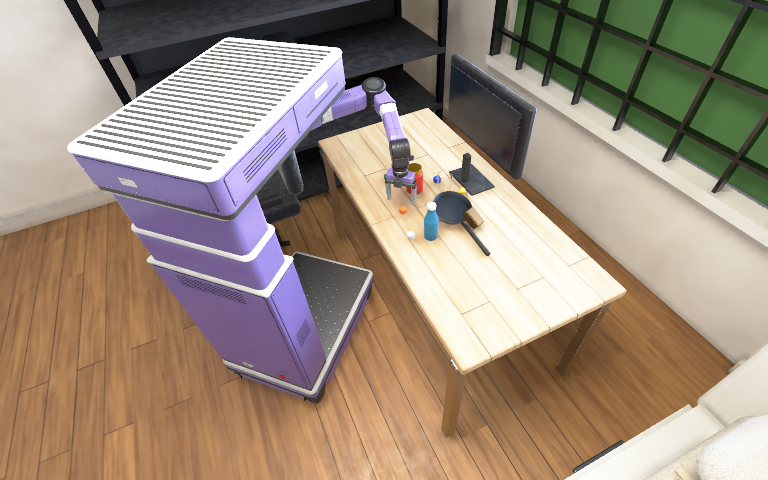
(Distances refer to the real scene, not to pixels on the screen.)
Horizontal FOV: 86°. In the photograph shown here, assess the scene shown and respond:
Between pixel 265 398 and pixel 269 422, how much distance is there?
125mm

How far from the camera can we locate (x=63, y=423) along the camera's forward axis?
203.6 cm

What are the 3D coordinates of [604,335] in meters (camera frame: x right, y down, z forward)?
(1.170, 0.507, 2.179)

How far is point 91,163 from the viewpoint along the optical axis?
1.101 m

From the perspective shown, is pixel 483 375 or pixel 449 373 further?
pixel 483 375

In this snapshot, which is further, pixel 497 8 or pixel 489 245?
pixel 497 8

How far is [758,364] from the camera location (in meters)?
1.362

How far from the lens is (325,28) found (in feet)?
9.716

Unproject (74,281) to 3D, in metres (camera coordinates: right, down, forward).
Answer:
(-2.008, 0.269, 2.663)

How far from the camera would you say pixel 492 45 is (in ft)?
8.920

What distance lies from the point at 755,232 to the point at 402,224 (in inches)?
55.32

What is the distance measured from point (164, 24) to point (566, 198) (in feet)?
8.412

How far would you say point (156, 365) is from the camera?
222.0 centimetres

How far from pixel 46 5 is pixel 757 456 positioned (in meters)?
3.707

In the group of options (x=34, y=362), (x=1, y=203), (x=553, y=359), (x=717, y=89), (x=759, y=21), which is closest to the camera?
(x=759, y=21)

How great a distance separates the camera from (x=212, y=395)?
2.087 meters

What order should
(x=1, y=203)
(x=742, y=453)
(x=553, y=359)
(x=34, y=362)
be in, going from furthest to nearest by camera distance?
(x=1, y=203), (x=34, y=362), (x=553, y=359), (x=742, y=453)

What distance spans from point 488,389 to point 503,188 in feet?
3.225

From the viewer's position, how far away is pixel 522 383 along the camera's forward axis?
2.031 meters

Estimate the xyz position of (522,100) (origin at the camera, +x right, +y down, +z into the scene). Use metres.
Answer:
(0.499, -0.502, 1.479)

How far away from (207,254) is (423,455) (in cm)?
130.2

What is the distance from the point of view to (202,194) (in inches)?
40.12

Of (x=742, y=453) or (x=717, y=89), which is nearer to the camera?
(x=742, y=453)
